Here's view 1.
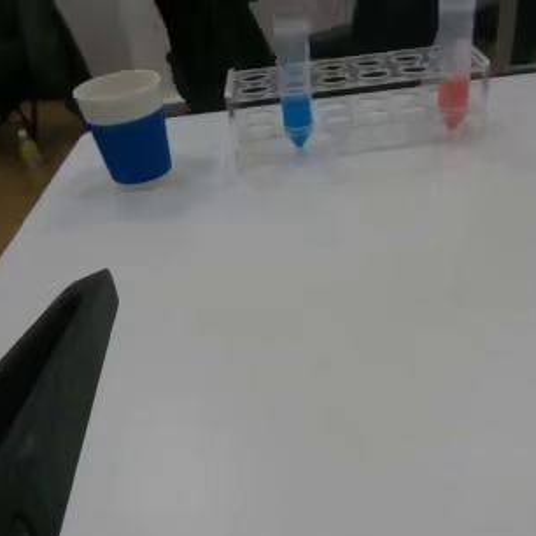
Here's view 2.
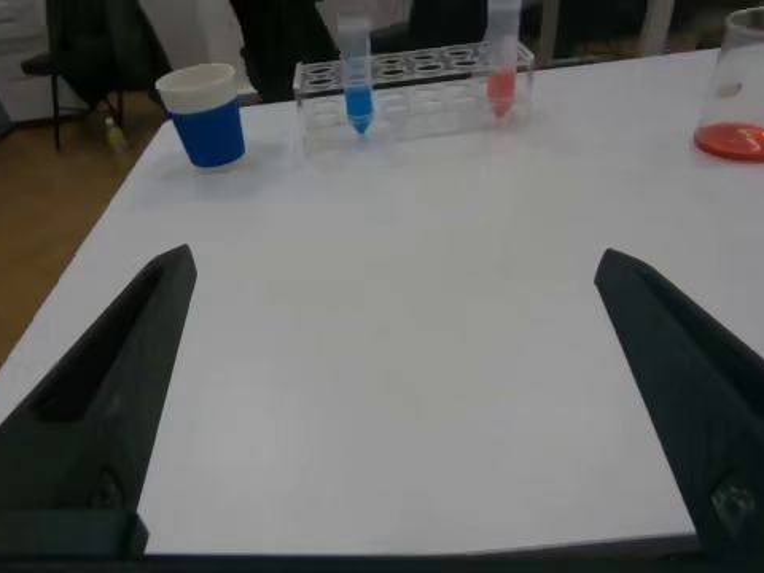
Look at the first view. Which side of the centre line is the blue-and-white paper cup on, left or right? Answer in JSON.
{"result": "left"}
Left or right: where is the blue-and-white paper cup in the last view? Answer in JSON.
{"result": "left"}
